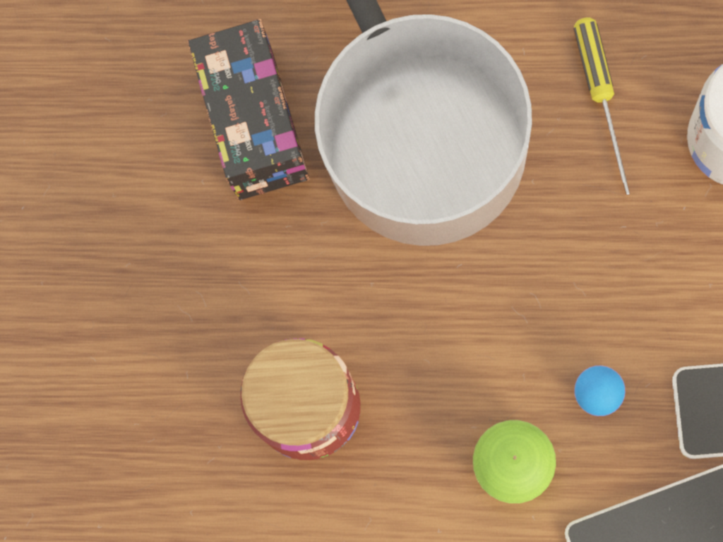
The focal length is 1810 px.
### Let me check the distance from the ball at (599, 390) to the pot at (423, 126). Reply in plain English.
My estimate is 0.9 feet.

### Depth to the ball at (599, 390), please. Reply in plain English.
About 4.7 feet.

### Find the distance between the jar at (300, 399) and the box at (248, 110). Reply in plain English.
I'd say 0.8 feet.

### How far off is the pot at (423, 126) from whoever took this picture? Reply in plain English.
Looks like 5.0 feet.

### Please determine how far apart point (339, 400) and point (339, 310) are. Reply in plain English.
I get 0.5 feet.

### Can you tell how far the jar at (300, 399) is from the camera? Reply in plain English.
4.5 feet, roughly.

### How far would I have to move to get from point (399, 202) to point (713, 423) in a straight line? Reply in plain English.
They're about 1.0 feet apart.

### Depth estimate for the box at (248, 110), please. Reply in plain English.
It's roughly 4.7 feet from the lens.

